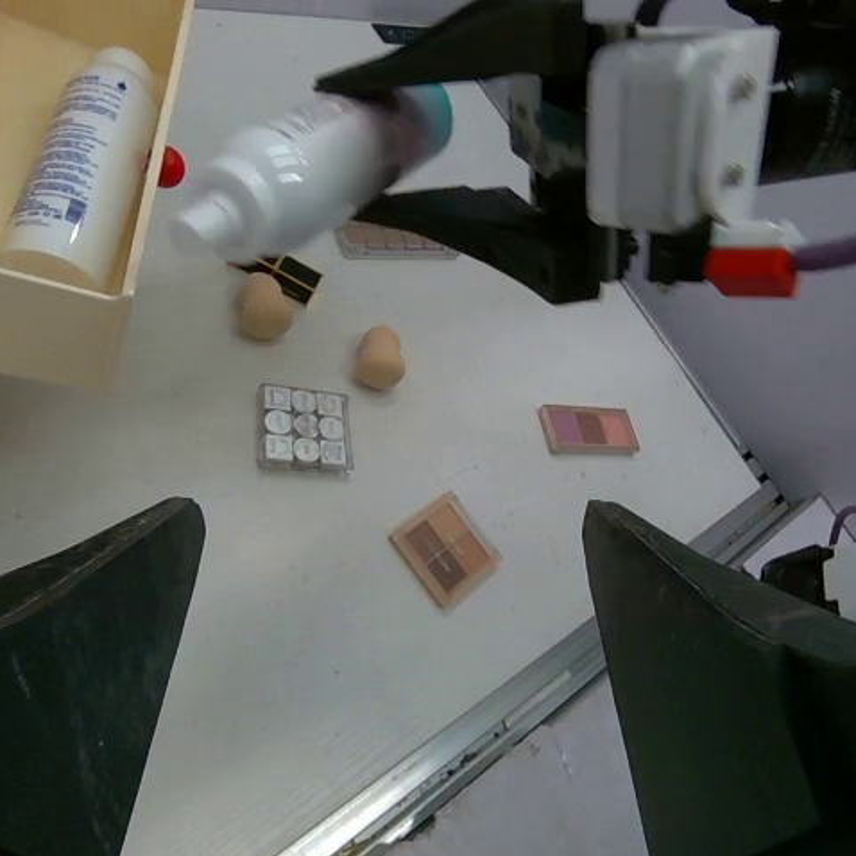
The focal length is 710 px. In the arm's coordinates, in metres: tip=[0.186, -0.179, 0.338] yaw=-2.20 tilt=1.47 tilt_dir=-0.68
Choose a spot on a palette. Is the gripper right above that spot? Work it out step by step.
Palette: pixel (437, 541)
Spot straight below the gripper: (139, 743)
Gap right in the picture ≈ 0.184 m
Gap up in the picture ≈ 0.158 m
Picture right, in the arm's axes = (cos(yaw), sin(yaw)) = (cos(-2.20), sin(-2.20)) = (-0.589, -0.808)
Picture up, in the arm's axes = (-sin(yaw), cos(yaw)) = (0.808, -0.589)
Move = gap right × picture right + gap up × picture up = 0.184 × (-0.589, -0.808) + 0.158 × (0.808, -0.589) = (0.019, -0.242) m
Target = tip + move = (0.186, -0.179) + (0.019, -0.242) = (0.205, -0.421) m
Length of the move = √(0.019² + (-0.242)²) = 0.243 m
Lined up (within 0.02 m)? 0.243 ≥ 0.02, so no
